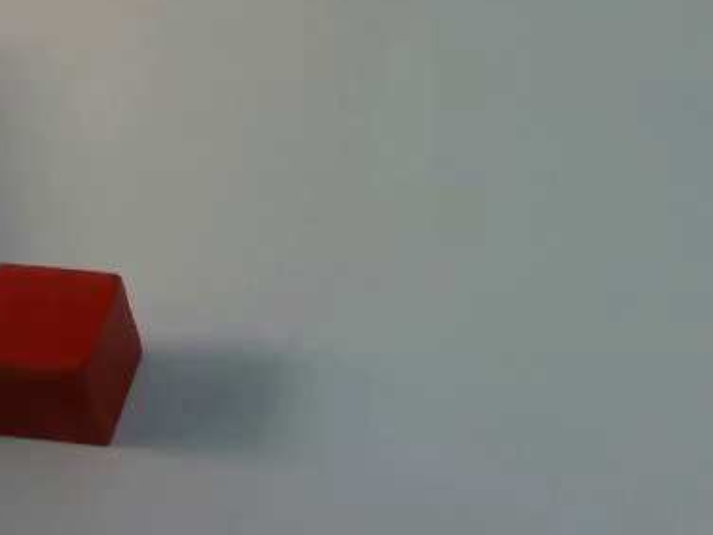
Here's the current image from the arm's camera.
the red cube at 48,355 depth value = 42.6 cm
which farther the point at 186,217 or the point at 351,422 = the point at 186,217
the point at 226,167 camera depth = 57.0 cm
the point at 372,4 distance from lens = 65.7 cm
camera depth of the point at 342,215 = 54.3 cm
estimated depth of the point at 169,444 = 45.9 cm
